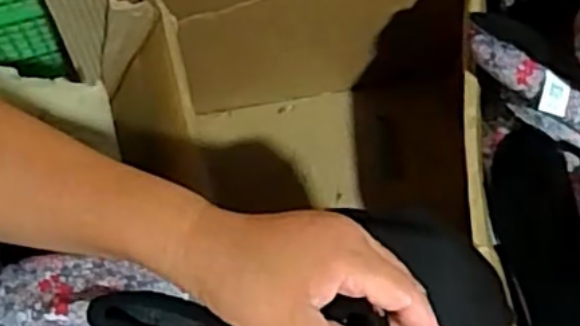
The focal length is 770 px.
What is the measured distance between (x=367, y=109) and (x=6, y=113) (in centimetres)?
62.5

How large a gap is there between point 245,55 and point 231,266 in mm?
528

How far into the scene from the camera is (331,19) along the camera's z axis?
84.1 cm

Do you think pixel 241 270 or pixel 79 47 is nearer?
pixel 241 270

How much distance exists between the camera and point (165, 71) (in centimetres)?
69.4

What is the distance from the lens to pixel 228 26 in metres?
0.829

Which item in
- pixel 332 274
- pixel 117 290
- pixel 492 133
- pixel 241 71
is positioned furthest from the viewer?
pixel 241 71

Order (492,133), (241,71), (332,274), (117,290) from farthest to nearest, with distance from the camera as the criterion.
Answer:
(241,71), (492,133), (117,290), (332,274)

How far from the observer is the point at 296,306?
1.236 ft

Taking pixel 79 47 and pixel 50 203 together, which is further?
pixel 79 47

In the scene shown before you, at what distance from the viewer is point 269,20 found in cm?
83.0

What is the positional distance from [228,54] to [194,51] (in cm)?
4.0

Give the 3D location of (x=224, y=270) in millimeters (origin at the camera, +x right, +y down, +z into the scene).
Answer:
(-33, 54, 386)

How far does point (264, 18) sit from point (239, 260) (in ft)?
1.590

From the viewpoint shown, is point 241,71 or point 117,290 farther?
point 241,71

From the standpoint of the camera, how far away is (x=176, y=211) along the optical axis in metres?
0.400

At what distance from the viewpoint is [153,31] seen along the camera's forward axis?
0.733 metres

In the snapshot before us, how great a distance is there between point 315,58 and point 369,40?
0.066 m

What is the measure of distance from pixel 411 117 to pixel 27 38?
1.564 feet

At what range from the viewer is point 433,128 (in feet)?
3.175

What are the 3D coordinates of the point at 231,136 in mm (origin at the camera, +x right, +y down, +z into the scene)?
(-76, -34, 981)

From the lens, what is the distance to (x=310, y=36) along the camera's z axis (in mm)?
866

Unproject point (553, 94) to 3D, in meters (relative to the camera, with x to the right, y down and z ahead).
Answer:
(0.211, -0.055, 0.632)
